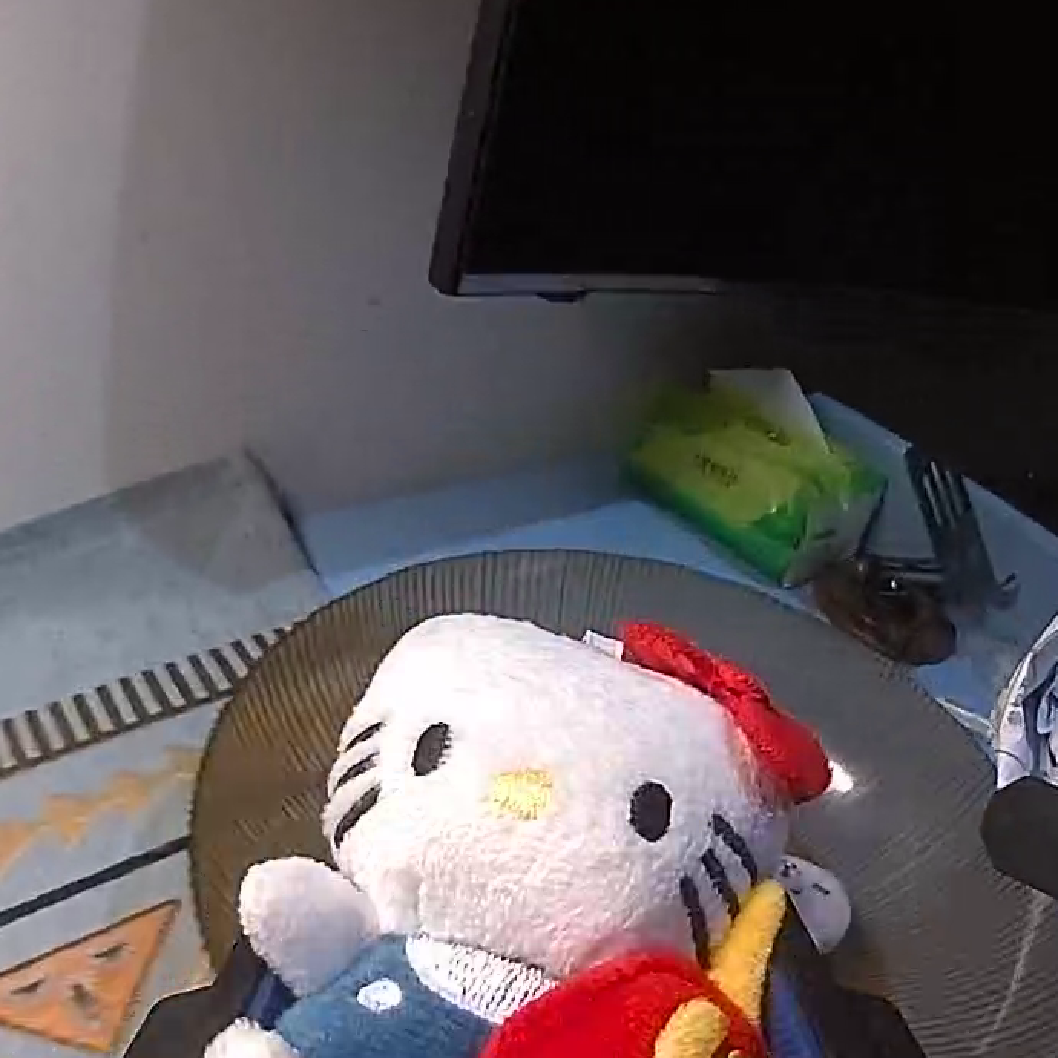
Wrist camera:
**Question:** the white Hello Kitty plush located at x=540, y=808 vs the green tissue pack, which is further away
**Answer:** green tissue pack

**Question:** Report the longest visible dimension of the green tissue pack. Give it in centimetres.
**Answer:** 15.0

